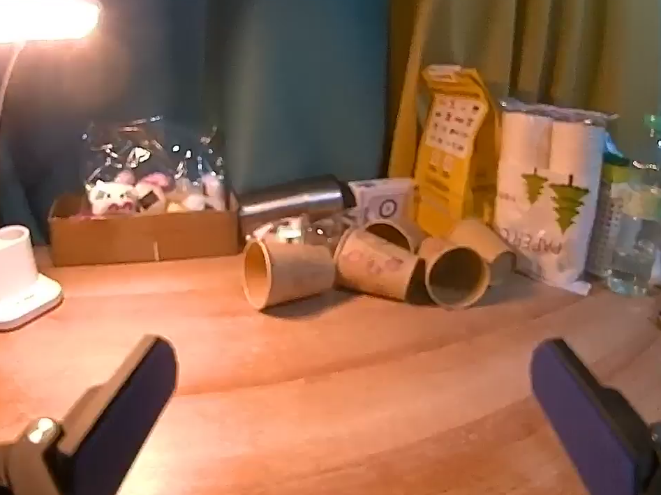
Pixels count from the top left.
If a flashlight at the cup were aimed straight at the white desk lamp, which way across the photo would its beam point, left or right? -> Left
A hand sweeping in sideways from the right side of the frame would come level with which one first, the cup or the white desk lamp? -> The cup
